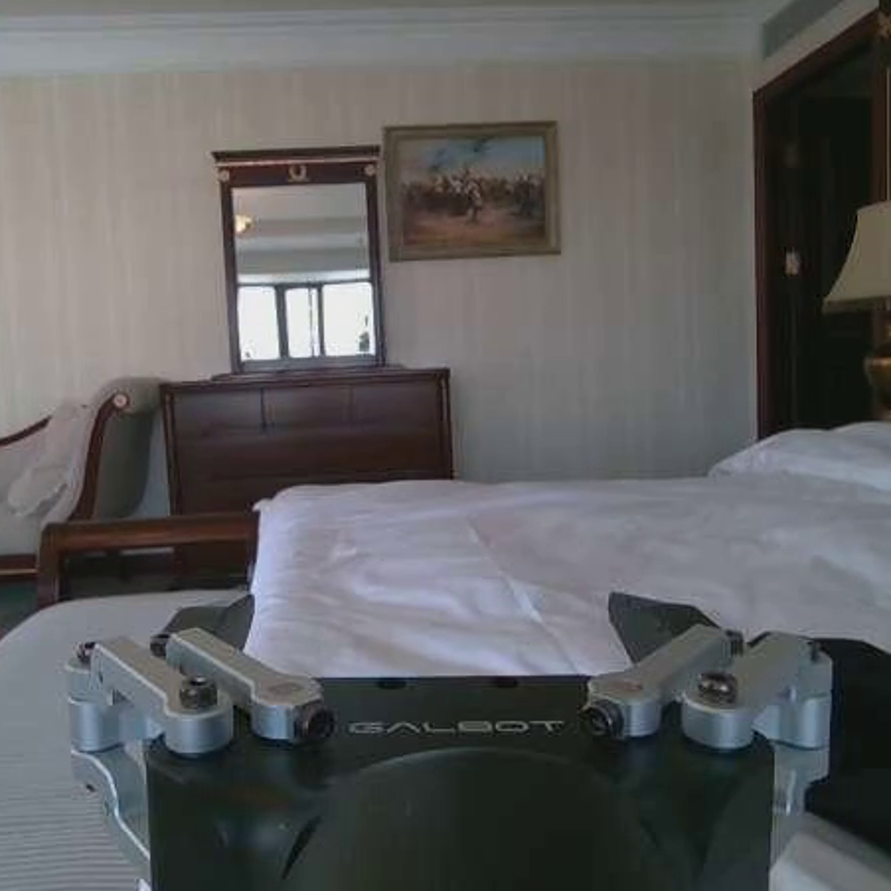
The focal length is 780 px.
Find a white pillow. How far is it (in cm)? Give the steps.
Pixel: (38, 488)
Endpoints: (21, 517), (85, 405)
Size in pixels = √((85 - 21)² + (517 - 405)²) = 129 px
Physical size ≈ 52.3 cm
Distance from the camera = focal length · physical size / size in pixels = 780 · 52.3 / 129 = 316.2 cm
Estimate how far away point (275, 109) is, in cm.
346.1
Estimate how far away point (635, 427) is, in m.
3.671
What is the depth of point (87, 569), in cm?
331.1
